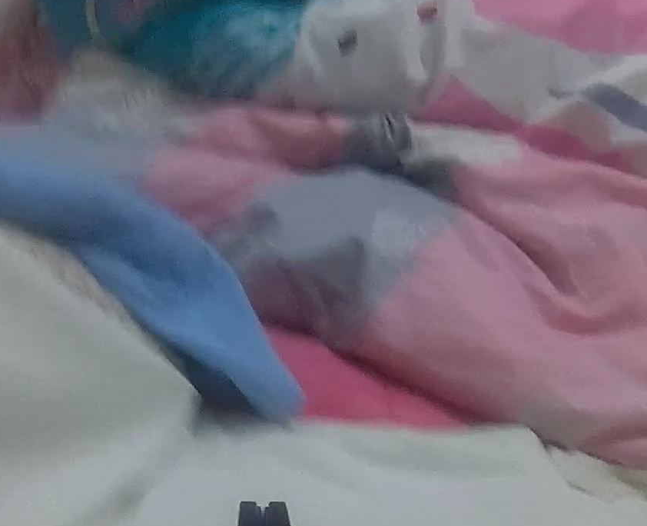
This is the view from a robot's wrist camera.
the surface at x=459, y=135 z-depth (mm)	494
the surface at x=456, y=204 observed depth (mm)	469
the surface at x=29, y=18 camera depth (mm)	636
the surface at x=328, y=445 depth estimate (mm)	278
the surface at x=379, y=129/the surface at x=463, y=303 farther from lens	surface at x=379, y=129
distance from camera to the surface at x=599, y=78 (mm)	504
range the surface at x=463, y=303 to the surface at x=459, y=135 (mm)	189
